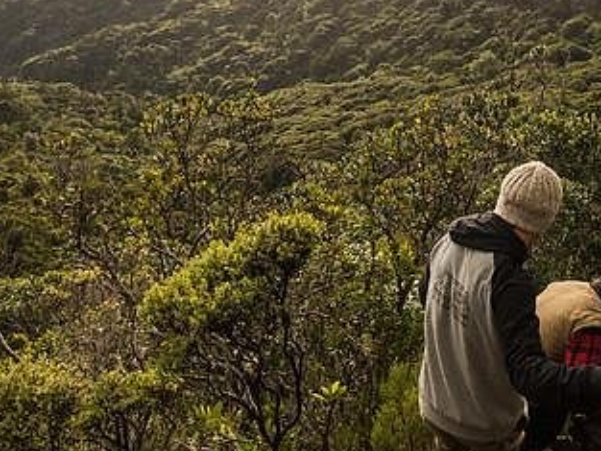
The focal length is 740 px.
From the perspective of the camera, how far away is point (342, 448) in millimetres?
4479

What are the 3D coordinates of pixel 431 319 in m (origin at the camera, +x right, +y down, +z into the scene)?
(0.54, 0.37, 3.03)

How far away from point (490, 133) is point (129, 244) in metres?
5.27

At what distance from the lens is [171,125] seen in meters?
7.44

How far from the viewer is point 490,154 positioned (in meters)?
8.33

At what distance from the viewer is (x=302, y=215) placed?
3028 millimetres

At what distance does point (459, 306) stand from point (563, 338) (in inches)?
37.3

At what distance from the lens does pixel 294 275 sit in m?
3.15

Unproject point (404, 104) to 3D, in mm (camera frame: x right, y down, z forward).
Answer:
(7185, -8311, 49679)

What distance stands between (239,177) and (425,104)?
2.53 meters

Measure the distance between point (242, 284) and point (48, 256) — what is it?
21.2 meters

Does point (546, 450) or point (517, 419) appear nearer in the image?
point (517, 419)

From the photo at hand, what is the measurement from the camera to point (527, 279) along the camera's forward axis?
261 cm

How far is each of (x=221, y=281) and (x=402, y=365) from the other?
192 centimetres

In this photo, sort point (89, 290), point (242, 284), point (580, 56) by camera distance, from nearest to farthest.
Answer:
point (242, 284) < point (89, 290) < point (580, 56)

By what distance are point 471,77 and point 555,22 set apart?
17724 millimetres

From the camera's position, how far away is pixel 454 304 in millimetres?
2862

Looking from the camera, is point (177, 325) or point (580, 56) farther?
point (580, 56)

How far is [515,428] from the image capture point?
121 inches

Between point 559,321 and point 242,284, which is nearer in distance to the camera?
point 242,284

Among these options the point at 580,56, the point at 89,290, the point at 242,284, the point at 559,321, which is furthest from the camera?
the point at 580,56

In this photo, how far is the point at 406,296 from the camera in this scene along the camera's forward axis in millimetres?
5552

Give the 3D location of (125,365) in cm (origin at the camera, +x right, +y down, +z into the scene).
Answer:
(-103, 82, 492)
